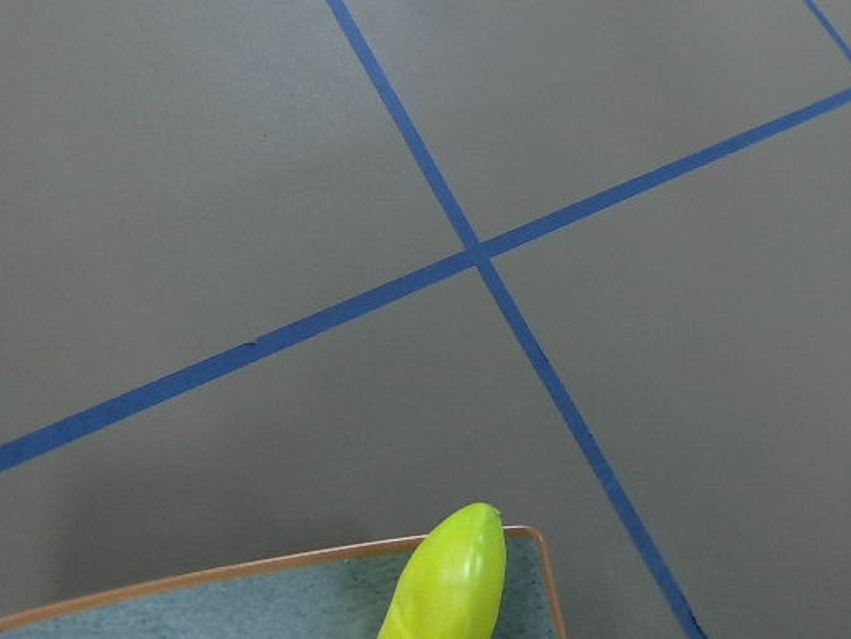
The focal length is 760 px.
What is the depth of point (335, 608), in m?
0.28
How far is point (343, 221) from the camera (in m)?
0.40
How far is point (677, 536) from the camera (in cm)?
39.0
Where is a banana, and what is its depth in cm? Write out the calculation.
Location: (451, 582)
Edges: (402, 571), (503, 571)
Span in pixels = 503 - 402 = 101 px
Physical span: about 3.5 cm
Depth = focal length * physical span / span in pixels = 760 * 3.5 / 101 = 26.3 cm
